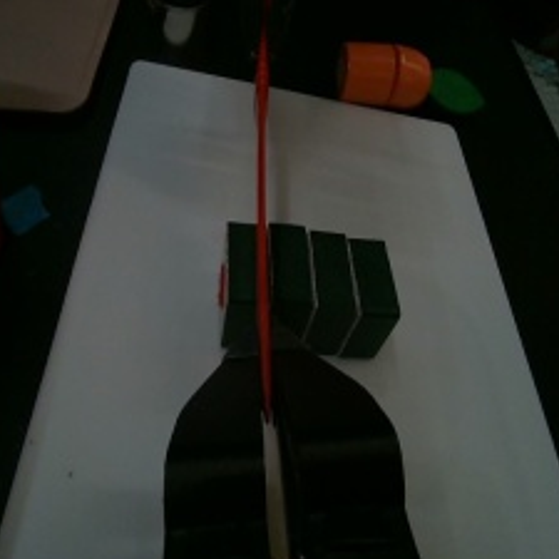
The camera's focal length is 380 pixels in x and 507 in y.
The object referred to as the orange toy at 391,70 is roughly 7.9 centimeters long.
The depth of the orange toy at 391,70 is 31.0 centimeters.
